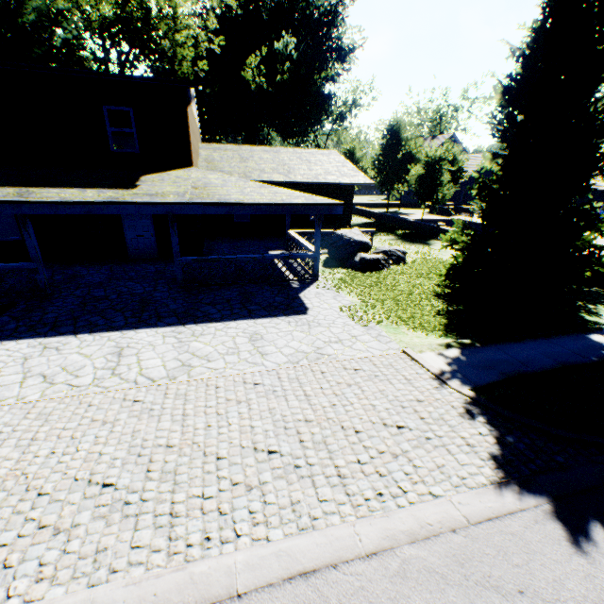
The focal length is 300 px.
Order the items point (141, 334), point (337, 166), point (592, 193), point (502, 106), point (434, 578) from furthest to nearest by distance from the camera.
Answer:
1. point (592, 193)
2. point (337, 166)
3. point (502, 106)
4. point (141, 334)
5. point (434, 578)

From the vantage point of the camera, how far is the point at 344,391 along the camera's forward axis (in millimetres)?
5730

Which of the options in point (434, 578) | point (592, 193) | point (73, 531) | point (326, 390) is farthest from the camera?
point (592, 193)

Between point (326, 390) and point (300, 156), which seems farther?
point (300, 156)

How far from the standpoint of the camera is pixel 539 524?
11.9 feet

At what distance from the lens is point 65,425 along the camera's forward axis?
15.7ft

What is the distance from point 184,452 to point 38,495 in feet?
5.53

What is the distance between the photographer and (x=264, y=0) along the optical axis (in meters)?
48.1

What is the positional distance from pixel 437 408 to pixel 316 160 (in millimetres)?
20333

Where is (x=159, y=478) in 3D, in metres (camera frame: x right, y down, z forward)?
(-1.85, 2.31, 3.94)

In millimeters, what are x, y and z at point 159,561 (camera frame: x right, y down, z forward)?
(-1488, 2696, 3143)

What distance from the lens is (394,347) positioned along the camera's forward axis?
7.35 metres

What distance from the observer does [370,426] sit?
4922 mm

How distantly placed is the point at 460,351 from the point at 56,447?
7822 millimetres

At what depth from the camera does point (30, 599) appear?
284 centimetres

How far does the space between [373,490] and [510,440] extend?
2504 millimetres

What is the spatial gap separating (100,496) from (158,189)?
9.01m

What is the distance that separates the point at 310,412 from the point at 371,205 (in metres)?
39.1

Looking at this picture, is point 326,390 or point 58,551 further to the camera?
point 326,390

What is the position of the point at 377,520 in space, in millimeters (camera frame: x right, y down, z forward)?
(893, 2600, 3594)

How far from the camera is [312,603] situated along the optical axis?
9.46 feet

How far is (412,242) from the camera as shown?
65.2 ft

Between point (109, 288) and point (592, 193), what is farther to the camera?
point (592, 193)
